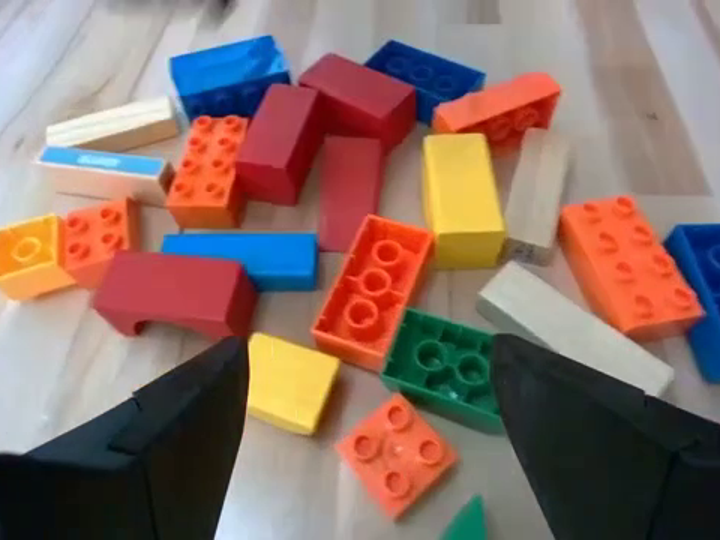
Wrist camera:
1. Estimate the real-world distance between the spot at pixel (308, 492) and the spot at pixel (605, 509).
approx. 13.5 centimetres
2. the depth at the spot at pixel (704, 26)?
approx. 33.1 centimetres
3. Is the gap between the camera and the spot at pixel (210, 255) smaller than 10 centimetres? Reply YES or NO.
NO
